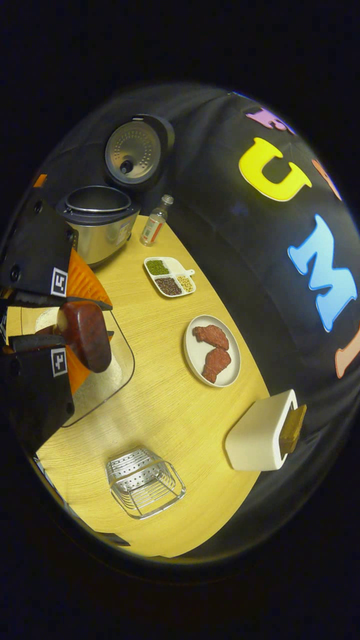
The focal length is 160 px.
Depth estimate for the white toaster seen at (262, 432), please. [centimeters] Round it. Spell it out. twenty-one centimetres
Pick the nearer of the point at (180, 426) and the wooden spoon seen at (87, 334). the wooden spoon seen at (87, 334)
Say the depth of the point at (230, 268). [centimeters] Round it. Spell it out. fifty-seven centimetres
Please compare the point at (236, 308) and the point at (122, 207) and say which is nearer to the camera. the point at (122, 207)
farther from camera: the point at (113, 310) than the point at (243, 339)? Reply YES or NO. NO
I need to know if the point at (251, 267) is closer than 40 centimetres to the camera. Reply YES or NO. NO
